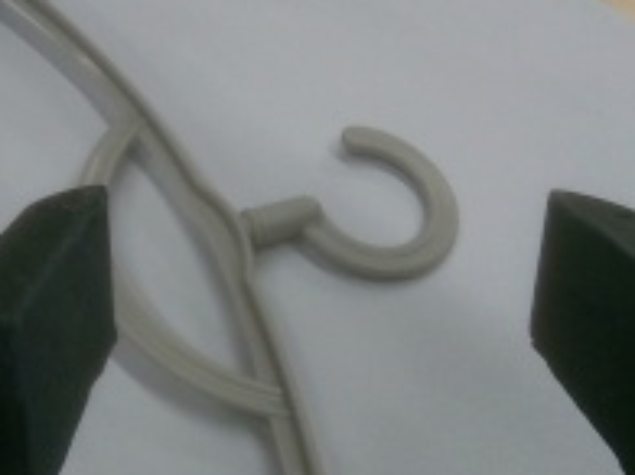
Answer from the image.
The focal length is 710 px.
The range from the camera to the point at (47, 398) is 2.9 inches.
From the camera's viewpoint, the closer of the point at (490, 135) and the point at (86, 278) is the point at (86, 278).
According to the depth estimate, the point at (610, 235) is 3.5 inches from the camera.
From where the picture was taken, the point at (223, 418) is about 7.9 inches away.
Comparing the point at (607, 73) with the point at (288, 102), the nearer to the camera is the point at (288, 102).
